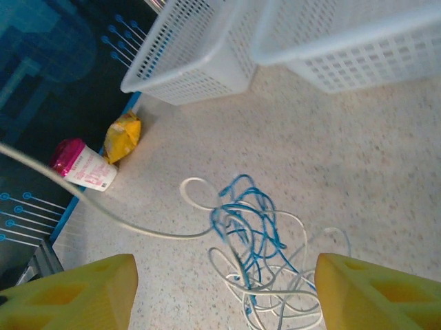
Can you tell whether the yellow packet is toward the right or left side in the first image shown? Left
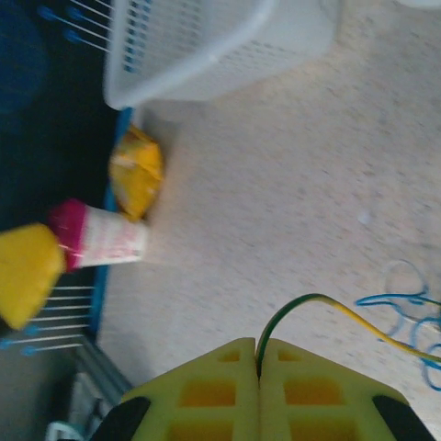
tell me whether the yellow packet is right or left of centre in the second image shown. Left
